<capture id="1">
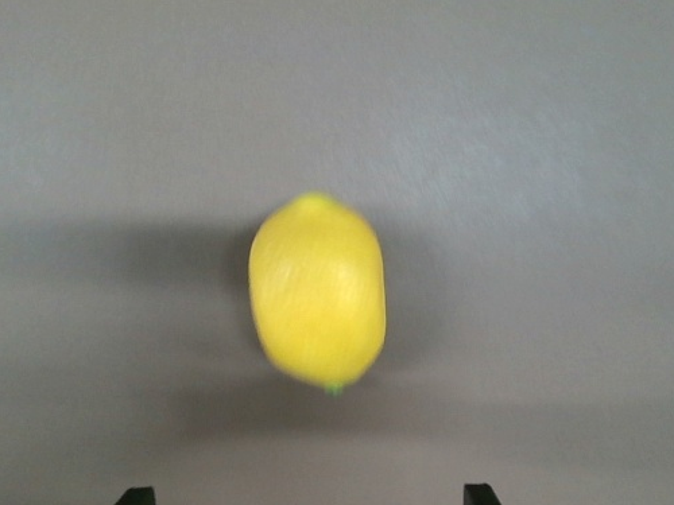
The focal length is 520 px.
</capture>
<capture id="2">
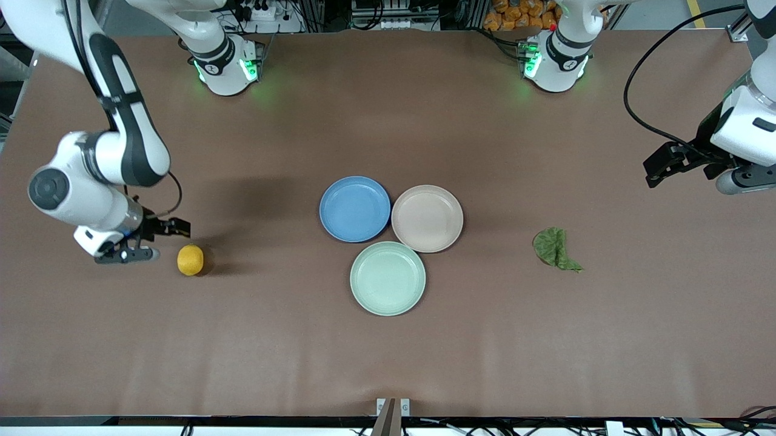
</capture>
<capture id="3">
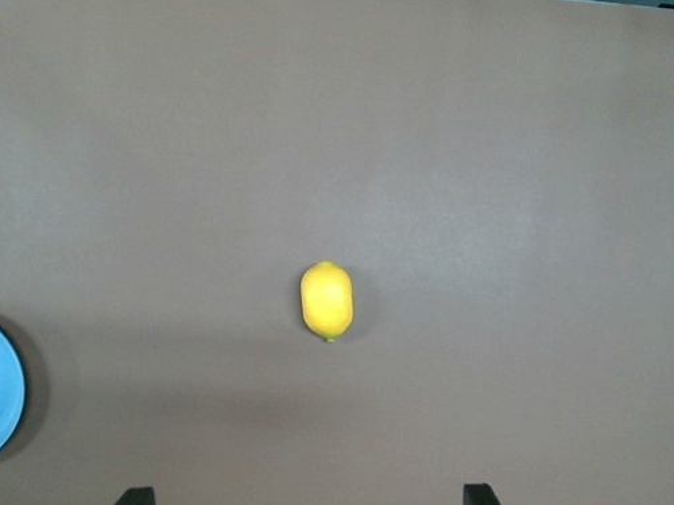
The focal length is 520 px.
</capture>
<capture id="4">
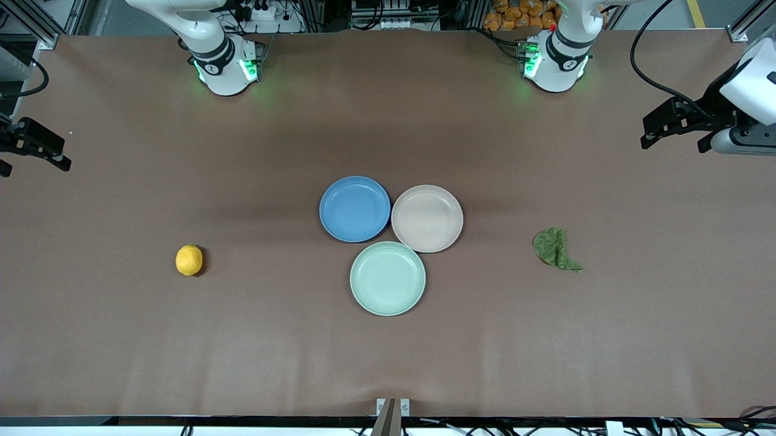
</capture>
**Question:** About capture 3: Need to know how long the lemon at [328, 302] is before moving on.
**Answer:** The true length of the lemon at [328, 302], not its pixel size, is 0.091 m.

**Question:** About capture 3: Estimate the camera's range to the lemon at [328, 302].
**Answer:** From the lens, the lemon at [328, 302] is about 0.566 m away.

